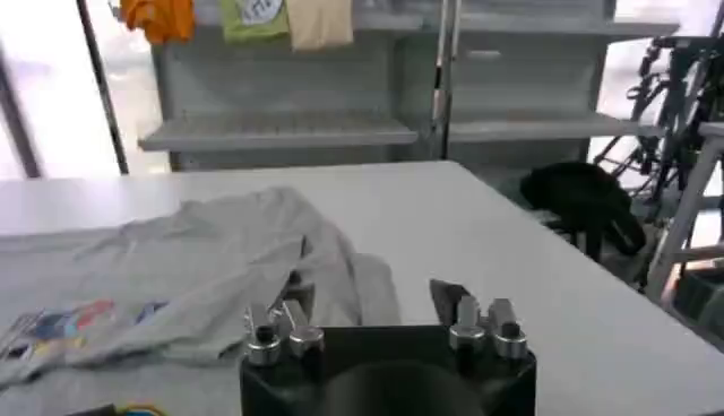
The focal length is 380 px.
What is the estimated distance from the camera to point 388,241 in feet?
1.56

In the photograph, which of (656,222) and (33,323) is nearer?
(33,323)

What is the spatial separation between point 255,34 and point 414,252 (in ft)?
3.04

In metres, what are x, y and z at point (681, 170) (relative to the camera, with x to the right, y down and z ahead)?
(1.443, -0.205, 1.695)

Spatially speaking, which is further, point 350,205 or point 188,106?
point 188,106

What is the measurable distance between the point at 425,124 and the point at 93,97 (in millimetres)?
1449

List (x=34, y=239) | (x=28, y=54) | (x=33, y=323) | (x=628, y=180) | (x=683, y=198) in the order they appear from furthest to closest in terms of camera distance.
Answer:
1. (x=628, y=180)
2. (x=28, y=54)
3. (x=683, y=198)
4. (x=34, y=239)
5. (x=33, y=323)

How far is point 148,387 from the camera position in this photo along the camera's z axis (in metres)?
0.27

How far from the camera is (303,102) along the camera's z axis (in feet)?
5.10

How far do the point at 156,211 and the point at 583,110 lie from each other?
190.3 cm

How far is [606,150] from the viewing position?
1907mm

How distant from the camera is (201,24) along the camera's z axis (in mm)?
1070

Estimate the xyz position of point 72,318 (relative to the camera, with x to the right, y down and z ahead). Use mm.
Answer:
(-262, 92, 331)

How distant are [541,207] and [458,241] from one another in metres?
1.26

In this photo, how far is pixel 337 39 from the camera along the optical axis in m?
1.13

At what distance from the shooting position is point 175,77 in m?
1.43

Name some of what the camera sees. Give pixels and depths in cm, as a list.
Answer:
- shirt [203, 271]: 40.5 cm

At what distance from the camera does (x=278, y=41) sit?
111.1cm
